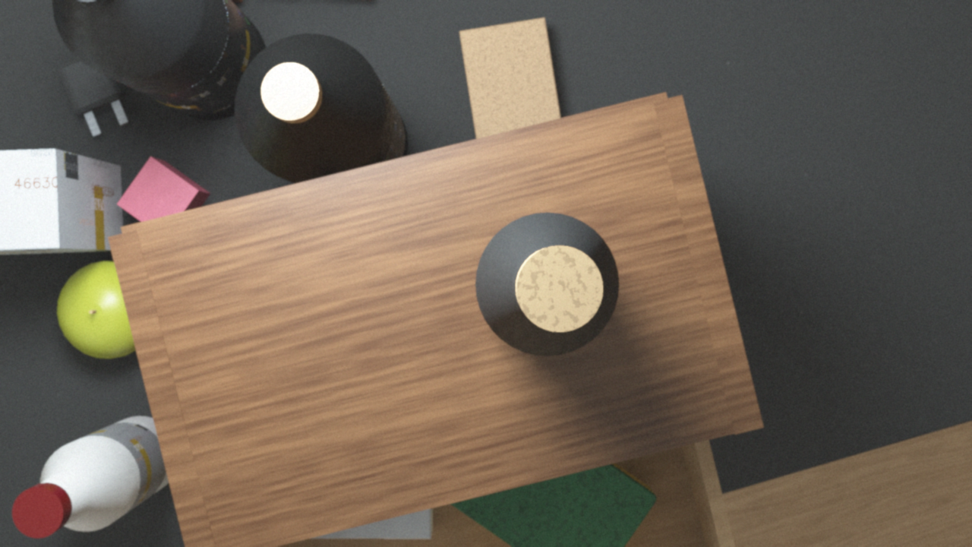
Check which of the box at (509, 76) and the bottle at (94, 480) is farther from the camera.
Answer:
the box
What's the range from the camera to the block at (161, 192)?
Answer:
965 mm
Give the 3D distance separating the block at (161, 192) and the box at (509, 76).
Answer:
268 mm
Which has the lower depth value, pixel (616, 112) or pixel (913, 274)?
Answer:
pixel (616, 112)
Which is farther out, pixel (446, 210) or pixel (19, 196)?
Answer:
pixel (19, 196)
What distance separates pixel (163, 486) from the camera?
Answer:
1001 mm
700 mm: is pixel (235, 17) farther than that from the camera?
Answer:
yes
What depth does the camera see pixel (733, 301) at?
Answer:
1009 mm
